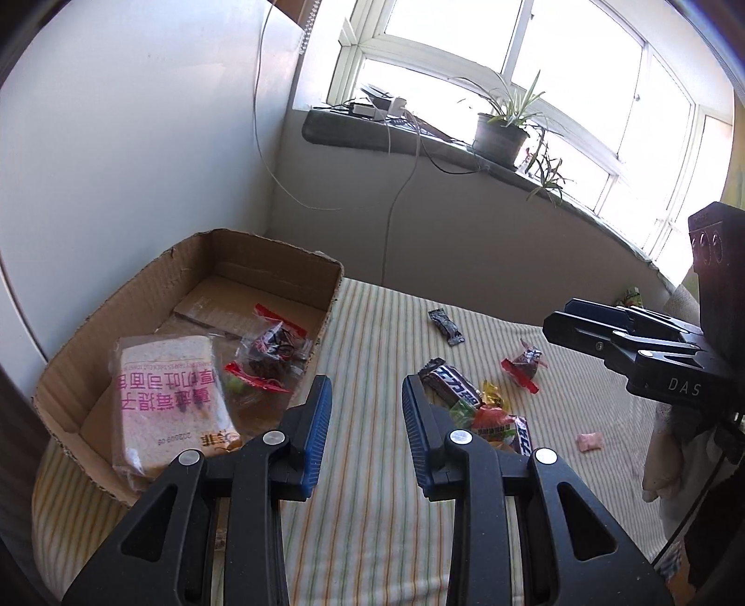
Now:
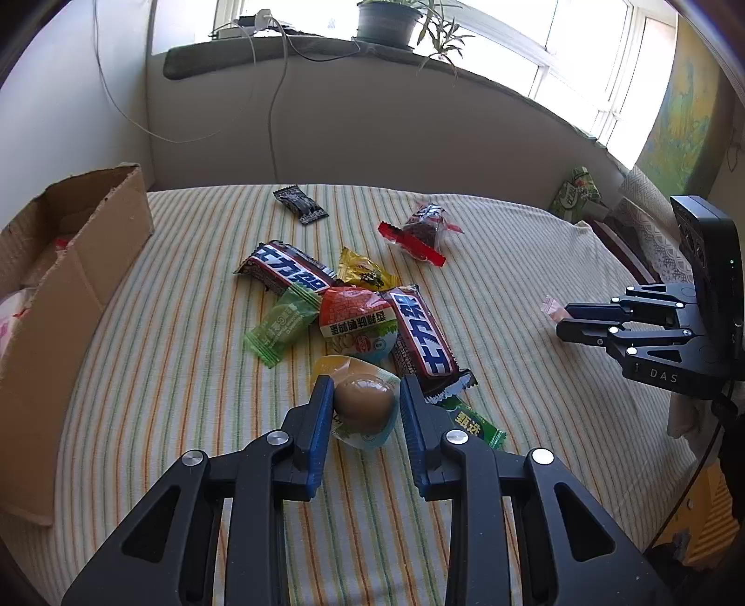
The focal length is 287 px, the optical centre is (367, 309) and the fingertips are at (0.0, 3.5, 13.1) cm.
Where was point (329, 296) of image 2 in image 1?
[482, 411]
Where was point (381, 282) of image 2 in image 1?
[502, 402]
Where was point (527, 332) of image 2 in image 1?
[574, 441]
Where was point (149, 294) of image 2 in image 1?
[347, 377]
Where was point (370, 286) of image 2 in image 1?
[499, 407]
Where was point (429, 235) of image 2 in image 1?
[531, 371]
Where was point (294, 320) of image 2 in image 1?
[462, 422]
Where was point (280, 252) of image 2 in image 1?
[451, 373]
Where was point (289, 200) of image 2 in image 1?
[440, 322]
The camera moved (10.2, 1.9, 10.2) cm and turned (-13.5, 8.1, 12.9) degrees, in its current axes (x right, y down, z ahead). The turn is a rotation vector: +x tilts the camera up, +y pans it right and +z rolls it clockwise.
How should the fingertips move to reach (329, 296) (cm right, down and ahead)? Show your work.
Same point in image 1: (482, 411)
Lens distortion: too large to triangulate
Depth by eye ≈ 15.2 cm
Right of the camera = (x − centre x) × depth ÷ focal length = (329 − 367) × 15.2 ÷ 287 = -2.0 cm
Down from the camera = (y − centre y) × depth ÷ focal length = (296 − 309) × 15.2 ÷ 287 = -0.7 cm
From the fingertips = (right, down, depth) − fingertips = (-2.0, -0.7, 15.2) − (0.0, 3.5, 13.1) = (-2.0, -4.2, 2.1) cm
Between the fingers? no
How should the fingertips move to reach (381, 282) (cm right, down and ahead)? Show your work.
Same point in image 1: (502, 402)
Lens distortion: too large to triangulate
Depth by eye ≈ 18.6 cm
Right of the camera = (x − centre x) × depth ÷ focal length = (381 − 367) × 18.6 ÷ 287 = 0.9 cm
Down from the camera = (y − centre y) × depth ÷ focal length = (282 − 309) × 18.6 ÷ 287 = -1.7 cm
From the fingertips = (right, down, depth) − fingertips = (0.9, -1.7, 18.6) − (0.0, 3.5, 13.1) = (0.9, -5.2, 5.5) cm
Between the fingers? no
